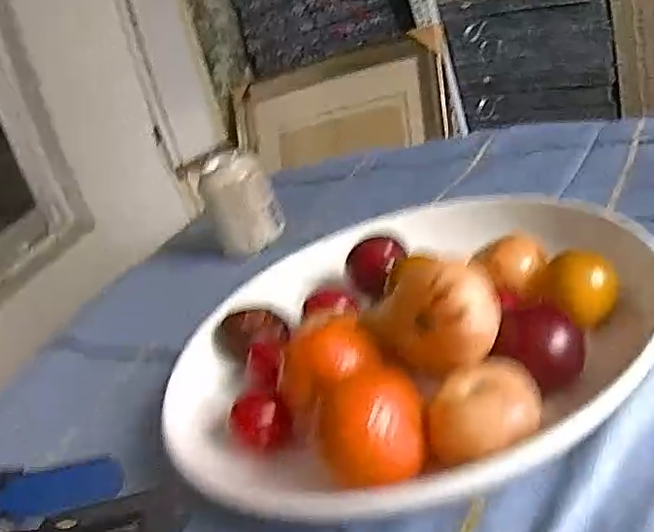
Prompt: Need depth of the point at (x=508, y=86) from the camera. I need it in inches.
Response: 53.4

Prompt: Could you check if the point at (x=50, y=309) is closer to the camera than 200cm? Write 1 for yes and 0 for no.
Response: 1

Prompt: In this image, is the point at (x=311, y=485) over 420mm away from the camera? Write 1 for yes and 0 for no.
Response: 0

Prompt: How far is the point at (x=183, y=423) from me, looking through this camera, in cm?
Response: 27.9

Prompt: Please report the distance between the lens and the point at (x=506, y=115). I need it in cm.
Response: 139.8

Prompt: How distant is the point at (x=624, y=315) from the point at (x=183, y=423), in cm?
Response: 21.5

